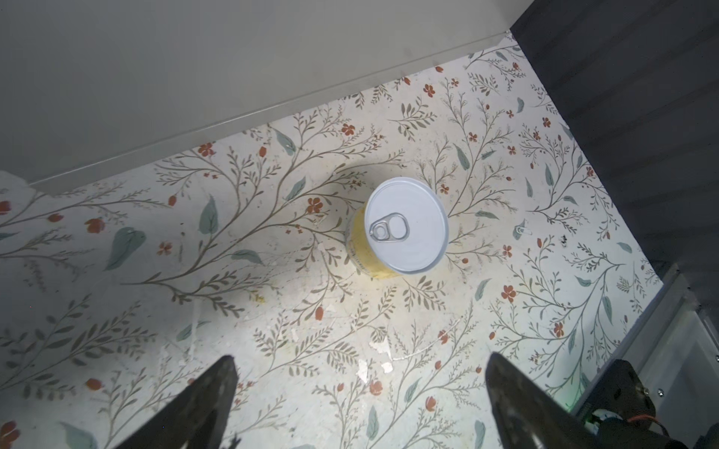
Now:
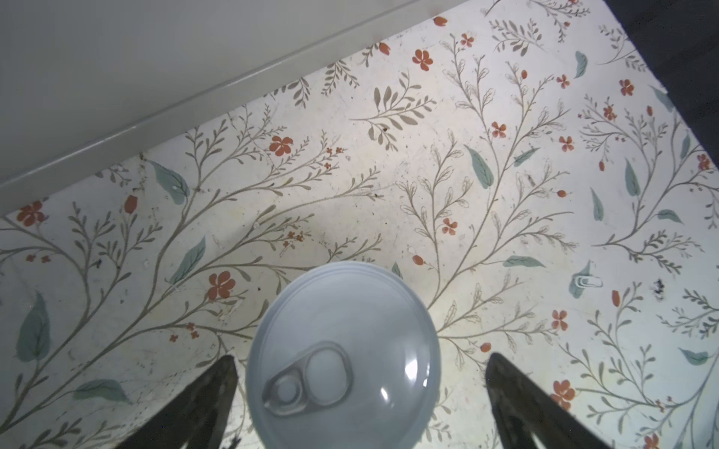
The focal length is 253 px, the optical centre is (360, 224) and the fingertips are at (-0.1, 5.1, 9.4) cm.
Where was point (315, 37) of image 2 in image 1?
[373, 70]
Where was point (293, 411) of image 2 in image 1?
[383, 237]
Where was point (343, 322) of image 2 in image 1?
[404, 204]
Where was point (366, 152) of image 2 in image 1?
[397, 140]
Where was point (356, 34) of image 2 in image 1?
[392, 71]
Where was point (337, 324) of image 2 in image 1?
[401, 205]
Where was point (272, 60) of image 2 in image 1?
[345, 81]
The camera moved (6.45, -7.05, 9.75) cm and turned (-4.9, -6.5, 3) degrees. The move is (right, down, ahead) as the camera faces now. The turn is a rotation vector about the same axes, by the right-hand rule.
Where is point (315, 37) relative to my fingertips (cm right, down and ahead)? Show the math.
Same point in image 1: (373, 70)
Lens distortion: small
Corrected for the turn = (373, 70) rotated by (4.9, 6.5, -3) degrees = (394, 35)
Parallax in x = 394 - 315 = 79 px
Pixels from centre = 394 - 360 = 34 px
Depth = (focal length × move right - pixels from centre × move ahead) / parallax = (253 × 6.45 - 34 × 9.75) / 79 = (1631.85 - 331.5) / 79 = 1300.35 / 79 = 16.5 cm
Right of the camera ≈ -2.9 cm
Down from the camera ≈ -11.4 cm
Offset = (right, down, depth) - fingertips = (-2.9, -11.4, 16.5) - (-0.1, 5.1, 9.4) = (-2.8, -16.5, 7.1) cm
Would closing now pinch that exact spot? no
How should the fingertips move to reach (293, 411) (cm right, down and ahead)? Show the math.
Same point in image 1: (383, 237)
Lens distortion: small
Corrected for the turn = (383, 237) rotated by (4.9, 6.5, -3) degrees = (412, 213)
Parallax in y = 213 - 411 = -198 px
Pixels from centre = 213 - 224 = -11 px
Depth = (focal length × move down - pixels from centre × move ahead) / parallax = (253 × (-7.05) - (-11) × 9.75) / (-198) = (-1783.65 - (-107.25)) / (-198) = -1676.4 / (-198) = 8.5 cm
Right of the camera ≈ -2.2 cm
Down from the camera ≈ 5.8 cm
Offset = (right, down, depth) - fingertips = (-2.2, 5.8, 8.5) - (-0.1, 5.1, 9.4) = (-2.1, 0.7, -0.9) cm
Would closing now pinch that exact spot? maybe
